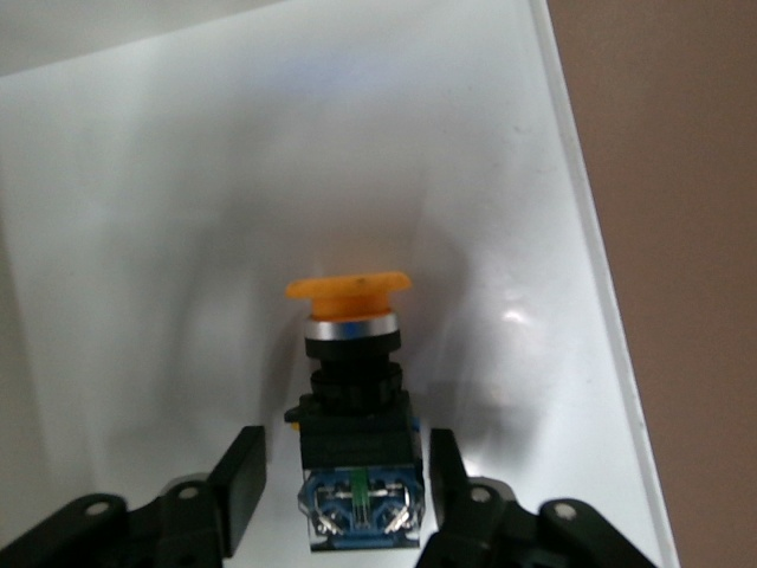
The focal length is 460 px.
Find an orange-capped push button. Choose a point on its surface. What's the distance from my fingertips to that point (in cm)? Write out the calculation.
Where the fingertips would meet: at (351, 452), depth ≈ 16.4 cm
Orange-capped push button: at (358, 296), depth ≈ 13.2 cm
Forward = object depth − fingertip depth = 13.2 − 16.4 = -3.2 cm
Right of the fingertips ≈ 0.4 cm
Down from the fingertips ≈ -5.7 cm
Total distance = √(forward² + right² + down²) = √((-3.2)² + 0.4² + (-5.7)²) = 6.5 cm
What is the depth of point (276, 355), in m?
0.164
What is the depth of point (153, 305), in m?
0.169
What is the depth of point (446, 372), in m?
0.158
